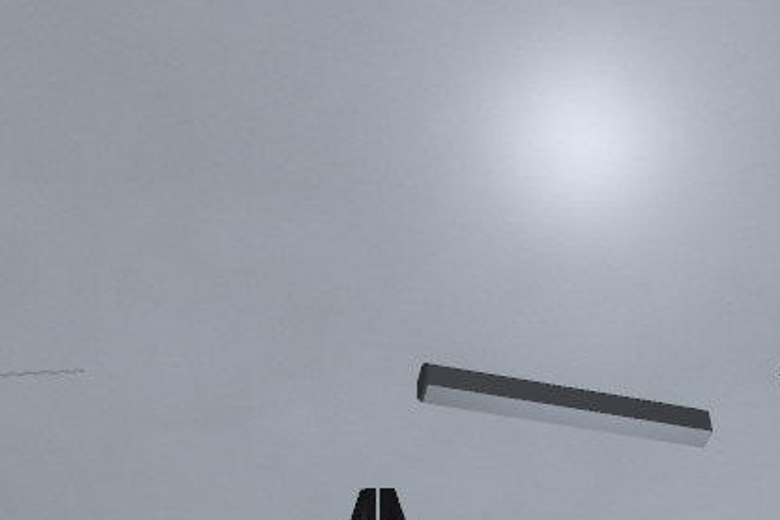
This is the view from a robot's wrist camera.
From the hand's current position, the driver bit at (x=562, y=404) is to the right.
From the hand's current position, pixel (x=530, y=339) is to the right.
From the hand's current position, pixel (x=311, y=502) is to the left.
